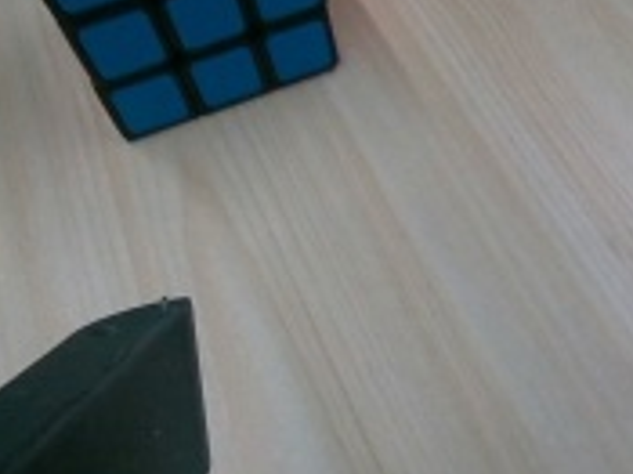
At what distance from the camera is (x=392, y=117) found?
198 mm

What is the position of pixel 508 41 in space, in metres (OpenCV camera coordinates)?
(0.051, -0.052, 0.207)

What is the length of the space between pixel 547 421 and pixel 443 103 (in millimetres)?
87

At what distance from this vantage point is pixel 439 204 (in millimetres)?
181

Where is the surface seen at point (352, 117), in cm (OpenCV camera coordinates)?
(1.0, -3.0, 20.0)

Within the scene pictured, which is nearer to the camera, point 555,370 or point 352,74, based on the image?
point 555,370

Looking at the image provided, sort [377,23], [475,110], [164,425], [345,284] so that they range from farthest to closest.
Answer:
[377,23]
[475,110]
[345,284]
[164,425]

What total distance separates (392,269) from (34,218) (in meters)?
0.084

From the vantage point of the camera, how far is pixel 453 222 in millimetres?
178

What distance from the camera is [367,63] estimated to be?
0.689 ft

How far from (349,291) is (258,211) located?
3.1cm

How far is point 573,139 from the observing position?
18.5cm

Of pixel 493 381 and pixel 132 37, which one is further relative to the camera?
pixel 132 37

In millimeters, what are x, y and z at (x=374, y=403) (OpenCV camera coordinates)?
(12, 33, 158)

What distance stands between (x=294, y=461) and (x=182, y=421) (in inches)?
2.86

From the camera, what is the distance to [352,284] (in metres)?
0.174

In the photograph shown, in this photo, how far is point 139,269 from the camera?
0.609 feet

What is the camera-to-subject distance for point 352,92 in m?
0.205

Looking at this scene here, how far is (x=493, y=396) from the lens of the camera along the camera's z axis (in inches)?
6.03

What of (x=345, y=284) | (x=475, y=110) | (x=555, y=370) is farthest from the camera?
(x=475, y=110)

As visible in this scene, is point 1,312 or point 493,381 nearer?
point 493,381

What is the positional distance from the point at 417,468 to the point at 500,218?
0.198 ft
